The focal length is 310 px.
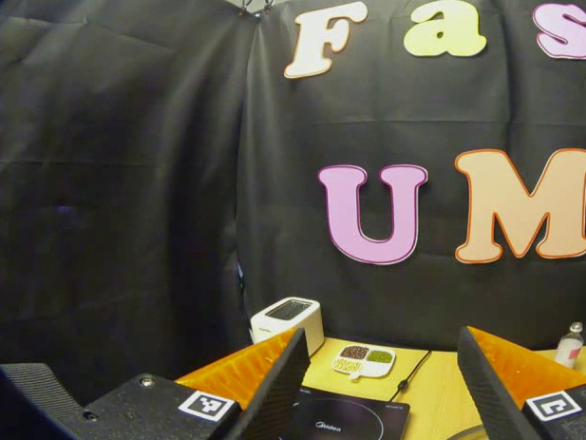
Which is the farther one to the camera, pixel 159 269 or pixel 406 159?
pixel 159 269

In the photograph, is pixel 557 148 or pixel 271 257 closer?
pixel 557 148

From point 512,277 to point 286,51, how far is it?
3.353 feet

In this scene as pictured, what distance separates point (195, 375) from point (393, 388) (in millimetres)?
675

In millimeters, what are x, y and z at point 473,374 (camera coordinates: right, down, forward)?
(73, 83, 103)

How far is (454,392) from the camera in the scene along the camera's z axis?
0.53 meters

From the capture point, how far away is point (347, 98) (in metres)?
0.76

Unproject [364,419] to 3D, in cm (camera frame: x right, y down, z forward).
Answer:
(9.6, 43.9, 45.6)

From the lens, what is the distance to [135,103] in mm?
710

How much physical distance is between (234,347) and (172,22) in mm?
1272

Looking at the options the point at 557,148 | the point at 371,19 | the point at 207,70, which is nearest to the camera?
the point at 557,148

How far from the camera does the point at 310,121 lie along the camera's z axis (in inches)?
32.83

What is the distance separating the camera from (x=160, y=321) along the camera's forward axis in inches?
31.94

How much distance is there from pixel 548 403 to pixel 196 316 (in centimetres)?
101.8

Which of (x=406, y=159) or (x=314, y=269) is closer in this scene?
(x=406, y=159)

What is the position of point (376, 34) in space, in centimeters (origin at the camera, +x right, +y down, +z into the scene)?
(19.7, -59.1, 68.2)

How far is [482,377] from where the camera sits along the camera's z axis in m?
0.09

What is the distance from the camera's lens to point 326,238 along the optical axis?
85.3 centimetres

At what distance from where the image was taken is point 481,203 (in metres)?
0.58

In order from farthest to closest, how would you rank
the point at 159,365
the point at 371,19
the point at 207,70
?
the point at 207,70 > the point at 159,365 > the point at 371,19

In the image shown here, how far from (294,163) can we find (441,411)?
32.54 inches

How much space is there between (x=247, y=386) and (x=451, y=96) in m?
0.74

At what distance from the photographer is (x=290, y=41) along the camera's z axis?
866mm
